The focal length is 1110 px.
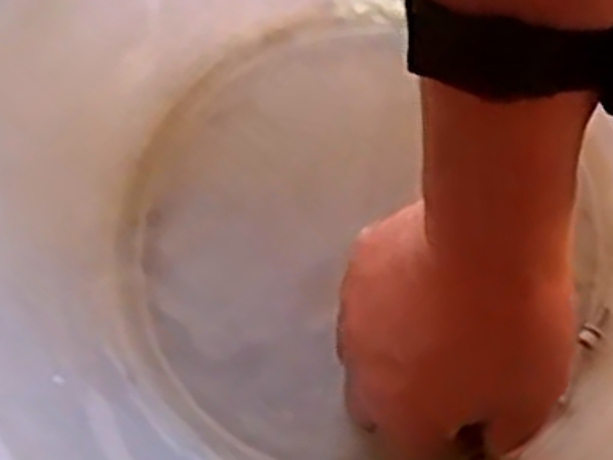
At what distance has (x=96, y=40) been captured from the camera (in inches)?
19.20

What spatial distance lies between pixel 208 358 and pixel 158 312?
1.27 inches

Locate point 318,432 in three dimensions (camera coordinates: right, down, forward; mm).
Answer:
(6, 87, 496)

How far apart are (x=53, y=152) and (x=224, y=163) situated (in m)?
0.085

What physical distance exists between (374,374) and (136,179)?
0.583 feet

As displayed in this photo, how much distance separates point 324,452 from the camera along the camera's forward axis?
0.494 meters

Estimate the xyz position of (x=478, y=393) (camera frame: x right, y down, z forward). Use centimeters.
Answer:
(6.2, 5.9, 40.4)

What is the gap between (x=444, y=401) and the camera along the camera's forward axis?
0.403 metres

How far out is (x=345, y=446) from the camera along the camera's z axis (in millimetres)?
492

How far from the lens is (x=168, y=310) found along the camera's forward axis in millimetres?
520

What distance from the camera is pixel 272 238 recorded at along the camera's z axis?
1.731 ft

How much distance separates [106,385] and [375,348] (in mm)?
134

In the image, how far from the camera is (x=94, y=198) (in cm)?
52.1

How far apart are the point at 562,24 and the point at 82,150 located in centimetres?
25.7

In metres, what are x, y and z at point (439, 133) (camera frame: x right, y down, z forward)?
(0.046, -0.034, 0.382)

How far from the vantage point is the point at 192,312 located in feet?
1.703

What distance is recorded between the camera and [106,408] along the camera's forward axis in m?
0.479
